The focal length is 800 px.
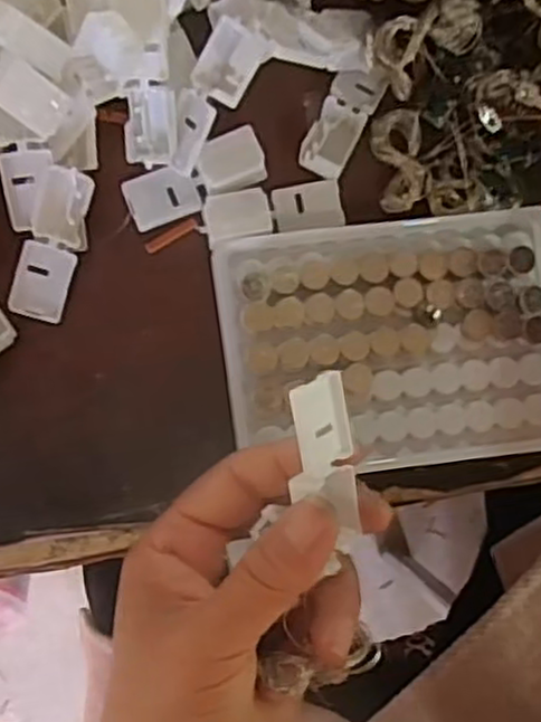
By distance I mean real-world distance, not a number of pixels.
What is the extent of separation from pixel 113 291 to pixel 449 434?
0.14 m

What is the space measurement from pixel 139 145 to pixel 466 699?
0.29 m

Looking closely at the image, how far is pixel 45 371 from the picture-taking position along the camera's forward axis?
31.4cm

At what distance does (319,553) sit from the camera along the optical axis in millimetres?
226

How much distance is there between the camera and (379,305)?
0.31 metres

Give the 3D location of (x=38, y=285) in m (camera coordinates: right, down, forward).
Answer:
(-0.087, -0.027, 0.310)

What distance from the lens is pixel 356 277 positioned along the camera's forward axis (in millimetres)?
310

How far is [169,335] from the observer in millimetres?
316

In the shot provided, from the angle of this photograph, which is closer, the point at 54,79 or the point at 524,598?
the point at 54,79

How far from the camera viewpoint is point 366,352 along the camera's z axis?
306mm

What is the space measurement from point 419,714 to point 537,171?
24.7 centimetres

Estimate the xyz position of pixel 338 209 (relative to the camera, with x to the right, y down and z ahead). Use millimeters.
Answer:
(27, -57, 327)

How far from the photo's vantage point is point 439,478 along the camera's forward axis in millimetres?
316

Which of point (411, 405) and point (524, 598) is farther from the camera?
point (524, 598)

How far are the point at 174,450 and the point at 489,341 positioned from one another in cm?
12.9

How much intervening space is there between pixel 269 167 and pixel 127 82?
62 millimetres

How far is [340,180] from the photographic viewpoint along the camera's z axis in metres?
0.33

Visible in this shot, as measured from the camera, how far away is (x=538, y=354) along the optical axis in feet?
1.04

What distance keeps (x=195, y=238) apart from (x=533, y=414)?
14.9 cm

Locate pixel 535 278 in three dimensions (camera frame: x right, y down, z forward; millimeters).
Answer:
(104, -30, 317)
